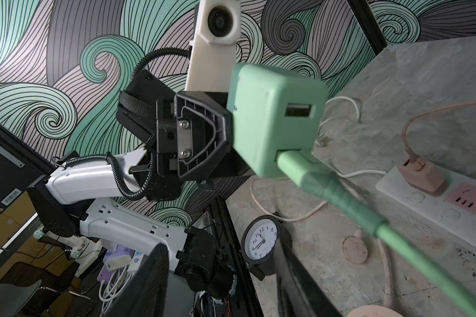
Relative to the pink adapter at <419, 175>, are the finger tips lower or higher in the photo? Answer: lower
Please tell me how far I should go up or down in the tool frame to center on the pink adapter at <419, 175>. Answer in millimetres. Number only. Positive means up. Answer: -97
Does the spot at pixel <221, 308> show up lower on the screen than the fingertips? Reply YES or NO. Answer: YES
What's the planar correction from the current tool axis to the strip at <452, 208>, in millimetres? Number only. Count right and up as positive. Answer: (+309, -126)
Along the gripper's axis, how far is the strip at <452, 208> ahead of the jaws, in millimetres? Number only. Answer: 146
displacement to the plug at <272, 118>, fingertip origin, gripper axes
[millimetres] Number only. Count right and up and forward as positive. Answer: (+22, +54, +14)
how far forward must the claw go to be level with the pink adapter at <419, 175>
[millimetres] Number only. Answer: 175
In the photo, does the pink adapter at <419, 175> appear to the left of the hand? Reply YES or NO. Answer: NO
